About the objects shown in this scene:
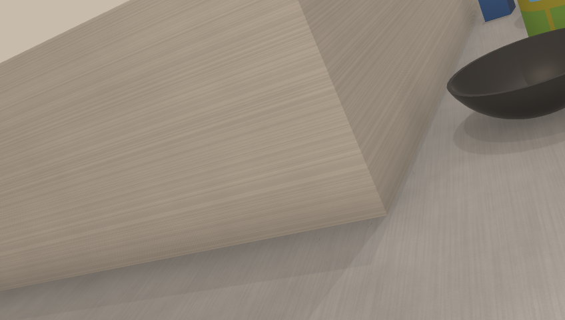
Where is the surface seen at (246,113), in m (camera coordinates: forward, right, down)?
(0.372, -0.021, -0.027)

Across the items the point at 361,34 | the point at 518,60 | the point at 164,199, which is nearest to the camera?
the point at 361,34

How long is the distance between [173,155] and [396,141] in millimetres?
146

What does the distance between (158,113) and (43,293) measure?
0.199 meters

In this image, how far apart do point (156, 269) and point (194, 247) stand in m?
0.033

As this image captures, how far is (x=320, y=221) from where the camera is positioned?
15.22 inches

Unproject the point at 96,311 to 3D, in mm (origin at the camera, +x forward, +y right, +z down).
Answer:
(418, -124, 101)

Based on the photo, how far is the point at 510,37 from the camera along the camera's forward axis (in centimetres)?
60.6

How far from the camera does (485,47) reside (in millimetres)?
608

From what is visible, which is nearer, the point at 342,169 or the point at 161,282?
the point at 342,169

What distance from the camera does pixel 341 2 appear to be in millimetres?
382

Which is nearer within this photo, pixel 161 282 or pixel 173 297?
pixel 173 297

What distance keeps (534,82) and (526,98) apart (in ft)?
0.277

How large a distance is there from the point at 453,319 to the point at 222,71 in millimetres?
191

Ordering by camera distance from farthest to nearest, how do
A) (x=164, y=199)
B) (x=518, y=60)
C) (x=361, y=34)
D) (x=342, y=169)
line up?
(x=518, y=60)
(x=164, y=199)
(x=361, y=34)
(x=342, y=169)

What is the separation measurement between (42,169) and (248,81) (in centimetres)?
19.2

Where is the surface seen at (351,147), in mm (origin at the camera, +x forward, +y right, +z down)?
(356, 39, -7)

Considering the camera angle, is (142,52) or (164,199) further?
(164,199)

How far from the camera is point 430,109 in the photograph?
0.493 metres

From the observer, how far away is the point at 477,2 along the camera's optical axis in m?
0.779

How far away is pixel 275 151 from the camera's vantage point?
0.376m

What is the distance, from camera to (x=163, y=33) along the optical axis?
0.368 meters

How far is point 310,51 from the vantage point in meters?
0.339
